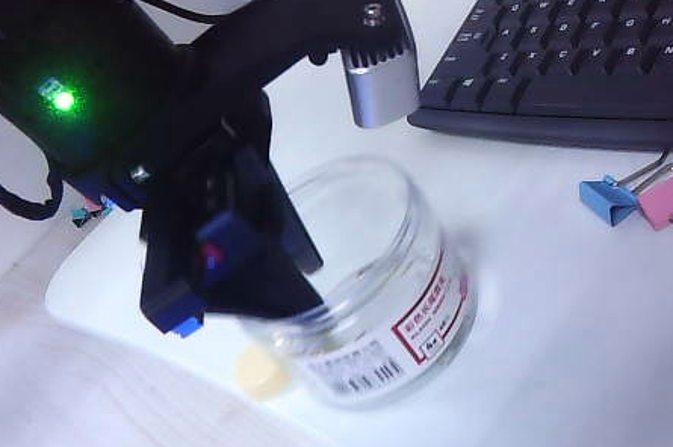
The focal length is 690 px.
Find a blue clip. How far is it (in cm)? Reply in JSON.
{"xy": [611, 200], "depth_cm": 30.6}
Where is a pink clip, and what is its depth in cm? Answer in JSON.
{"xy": [669, 200], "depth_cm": 29.3}
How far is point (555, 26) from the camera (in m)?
0.38
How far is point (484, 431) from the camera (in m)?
0.28
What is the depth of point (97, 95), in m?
0.21
